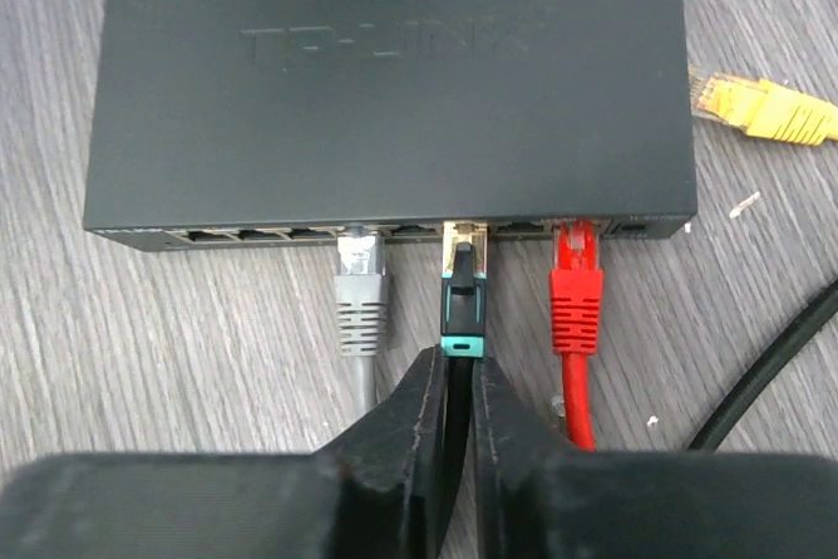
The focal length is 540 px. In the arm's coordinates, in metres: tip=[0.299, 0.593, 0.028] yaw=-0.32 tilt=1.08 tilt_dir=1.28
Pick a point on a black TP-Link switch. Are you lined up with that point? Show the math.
Black TP-Link switch: at (301, 118)
Where the gripper would land if it went straight down: (458, 364)
Error right in the image ≈ -0.040 m
Error up in the image ≈ 0.063 m
Image right, in the arm's axes = (cos(yaw), sin(yaw)) = (cos(-0.32), sin(-0.32)) = (0.949, -0.315)
Image up, in the arm's axes = (-sin(yaw), cos(yaw)) = (0.315, 0.949)
Move = error right × image right + error up × image up = -0.040 × (0.949, -0.315) + 0.063 × (0.315, 0.949) = (-0.018, 0.072) m
New position = tip + move = (0.299, 0.593) + (-0.018, 0.072) = (0.281, 0.665) m
Distance to move = √((-0.018)² + 0.072²) = 0.074 m
Lined up (within 0.02 m)? 0.074 ≥ 0.02, so no
